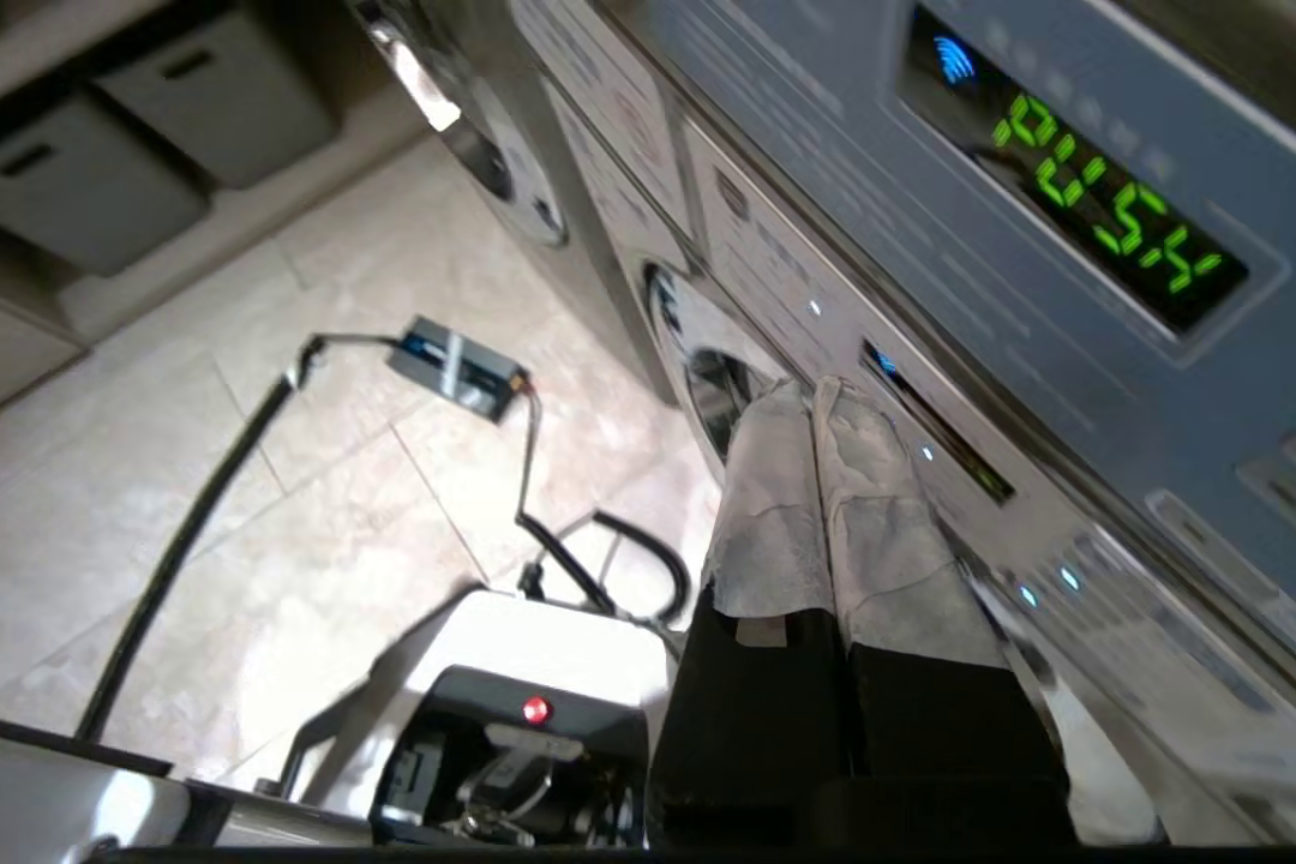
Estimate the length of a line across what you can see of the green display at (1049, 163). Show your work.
Actual span ≈ 6.7 cm
Edge pixels: (908, 44), (1217, 305)
Span in the image = √((1217 − 908)² + (305 − 44)²) = 404 px
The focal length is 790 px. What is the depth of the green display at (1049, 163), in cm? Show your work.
Distance = focal length × actual span / span in the image = 790 × 6.7 / 404 = 13.1 cm
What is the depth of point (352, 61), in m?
1.50
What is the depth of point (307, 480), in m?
1.28
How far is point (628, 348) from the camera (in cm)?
110.1
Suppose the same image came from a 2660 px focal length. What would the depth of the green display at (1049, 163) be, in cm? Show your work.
Distance = focal length × actual span / span in the image = 2660 × 6.7 / 404 = 44.1 cm
